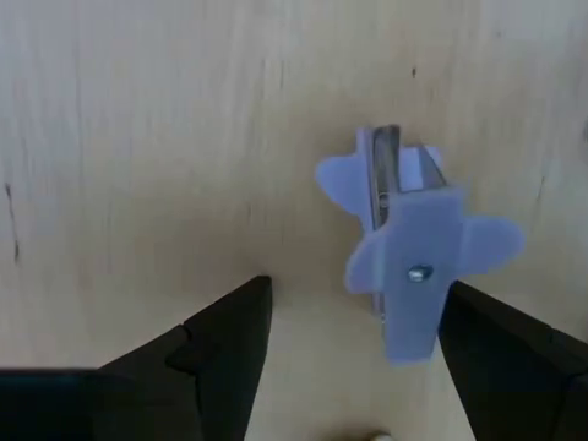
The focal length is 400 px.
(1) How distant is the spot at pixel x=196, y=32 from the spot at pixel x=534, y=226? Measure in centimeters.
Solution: 10.0
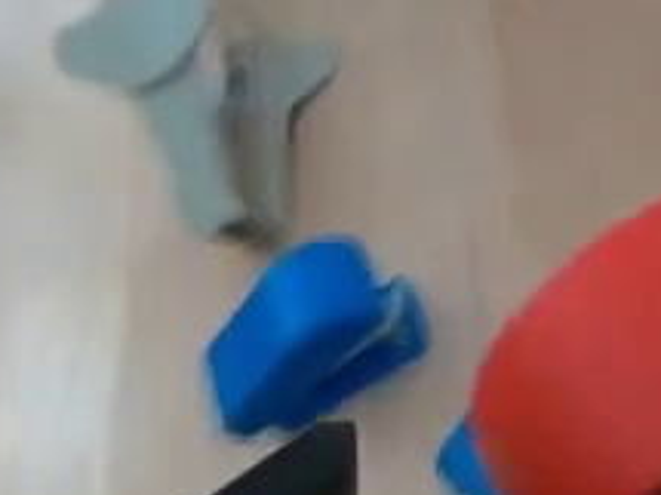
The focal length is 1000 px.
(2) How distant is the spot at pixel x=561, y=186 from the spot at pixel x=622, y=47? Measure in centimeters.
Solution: 3.0
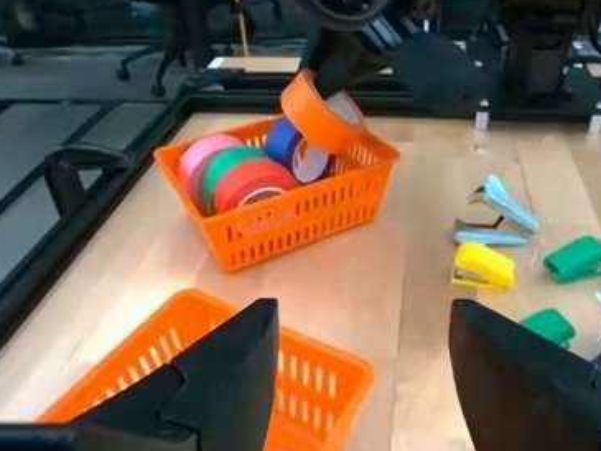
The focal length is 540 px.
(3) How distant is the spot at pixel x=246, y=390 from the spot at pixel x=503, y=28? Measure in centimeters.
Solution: 51.5
